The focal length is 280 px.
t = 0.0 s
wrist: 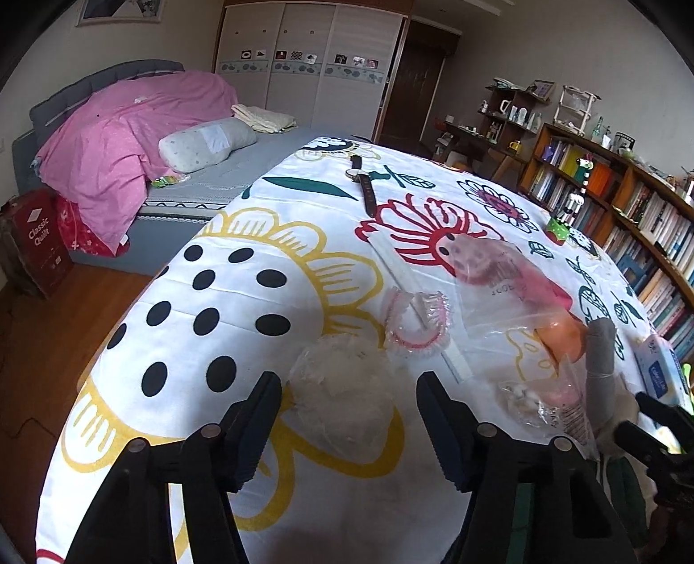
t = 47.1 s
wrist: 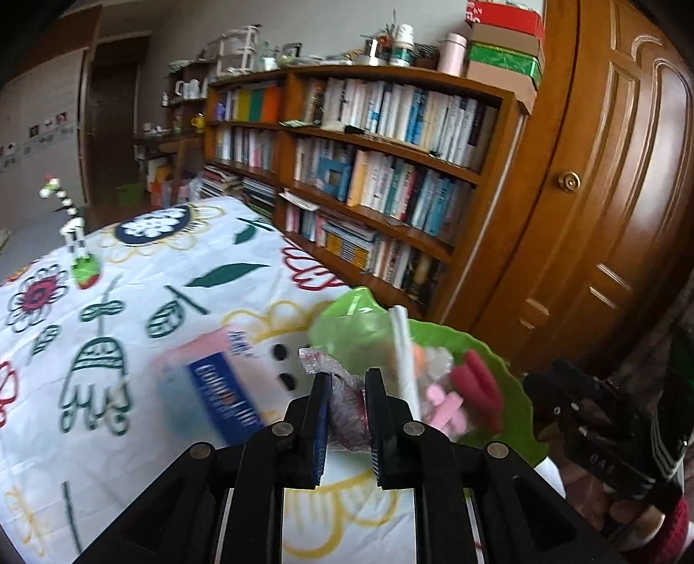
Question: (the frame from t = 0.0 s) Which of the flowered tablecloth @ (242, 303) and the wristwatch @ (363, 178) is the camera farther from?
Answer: The wristwatch.

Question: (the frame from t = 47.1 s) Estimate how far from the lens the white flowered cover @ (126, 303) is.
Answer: 0.254 m.

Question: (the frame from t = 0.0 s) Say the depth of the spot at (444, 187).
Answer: 0.388 m.

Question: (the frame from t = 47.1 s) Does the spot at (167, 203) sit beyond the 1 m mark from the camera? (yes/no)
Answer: Yes.

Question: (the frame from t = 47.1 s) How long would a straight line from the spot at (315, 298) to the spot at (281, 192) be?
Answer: 0.921 m.

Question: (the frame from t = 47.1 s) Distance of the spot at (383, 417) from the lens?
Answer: 0.082 m.

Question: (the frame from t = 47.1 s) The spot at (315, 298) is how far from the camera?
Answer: 0.329 m.

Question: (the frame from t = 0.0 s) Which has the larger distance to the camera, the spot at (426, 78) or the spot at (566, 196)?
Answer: The spot at (426, 78).

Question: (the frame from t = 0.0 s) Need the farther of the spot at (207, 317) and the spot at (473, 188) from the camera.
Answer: The spot at (473, 188).

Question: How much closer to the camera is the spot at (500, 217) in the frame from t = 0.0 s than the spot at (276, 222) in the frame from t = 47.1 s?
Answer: 0.882 m.

